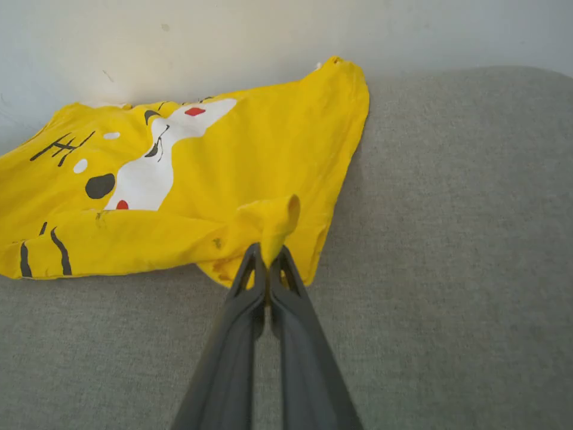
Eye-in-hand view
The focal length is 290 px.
Could you figure out which of the garment at pixel x=258, y=161 and the surface at x=360, y=306 is farther away?
garment at pixel x=258, y=161
Camera distance of the surface at x=2, y=223 (mm)?
246
Is the surface at x=126, y=21 nearer than 540 mm to the camera or not? (Y/N)
Y
distance from the surface at x=177, y=375 to the garment at pixel x=258, y=161 (mm)?
160
